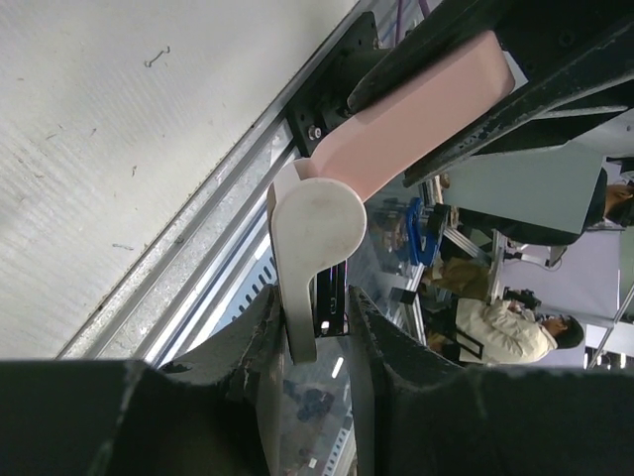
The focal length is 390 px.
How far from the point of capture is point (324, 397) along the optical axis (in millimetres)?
509

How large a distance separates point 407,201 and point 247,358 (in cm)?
62.7

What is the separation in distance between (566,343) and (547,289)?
0.48m

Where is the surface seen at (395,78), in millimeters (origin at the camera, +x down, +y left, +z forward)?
(-45, -22, 106)

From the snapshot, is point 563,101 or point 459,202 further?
point 459,202

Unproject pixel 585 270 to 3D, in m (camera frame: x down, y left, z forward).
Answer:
(0.208, -1.981, 2.835)

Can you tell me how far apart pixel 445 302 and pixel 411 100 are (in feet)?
9.92

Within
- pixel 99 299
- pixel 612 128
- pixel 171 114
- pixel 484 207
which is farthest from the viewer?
pixel 484 207

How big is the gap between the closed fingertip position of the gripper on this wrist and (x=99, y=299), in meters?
0.14

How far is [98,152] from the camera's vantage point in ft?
0.66

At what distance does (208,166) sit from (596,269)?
3.31 meters

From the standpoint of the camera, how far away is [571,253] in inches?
114.74

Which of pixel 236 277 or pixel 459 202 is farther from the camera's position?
pixel 459 202

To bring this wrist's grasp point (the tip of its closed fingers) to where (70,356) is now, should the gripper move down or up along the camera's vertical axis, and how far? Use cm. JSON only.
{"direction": "down", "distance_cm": 4.4}

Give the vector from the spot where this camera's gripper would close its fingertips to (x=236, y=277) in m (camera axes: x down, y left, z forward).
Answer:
(0.011, 0.066, 0.167)

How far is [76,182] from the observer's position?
0.19 meters

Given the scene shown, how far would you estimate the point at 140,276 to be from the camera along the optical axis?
236 millimetres

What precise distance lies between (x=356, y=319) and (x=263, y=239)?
23.3 cm

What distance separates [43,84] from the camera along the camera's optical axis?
173 mm

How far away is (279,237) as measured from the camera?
0.342ft

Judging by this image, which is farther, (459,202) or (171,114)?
(459,202)

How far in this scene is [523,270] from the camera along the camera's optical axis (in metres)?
3.05

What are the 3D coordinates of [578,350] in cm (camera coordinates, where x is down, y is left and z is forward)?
(73.6, -176.8, 260.5)

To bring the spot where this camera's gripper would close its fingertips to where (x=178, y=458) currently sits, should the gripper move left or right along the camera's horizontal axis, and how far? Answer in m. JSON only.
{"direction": "left", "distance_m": 0.017}

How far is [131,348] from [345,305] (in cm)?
17.3

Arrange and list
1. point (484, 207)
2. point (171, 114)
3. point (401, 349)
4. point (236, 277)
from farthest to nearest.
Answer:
point (484, 207) > point (236, 277) > point (171, 114) > point (401, 349)

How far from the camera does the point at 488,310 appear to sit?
8.532ft
